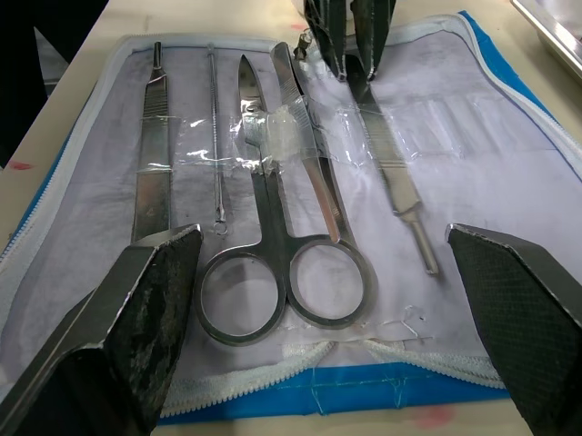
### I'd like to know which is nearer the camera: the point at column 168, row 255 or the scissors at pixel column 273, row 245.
Pretty sure it's the point at column 168, row 255.

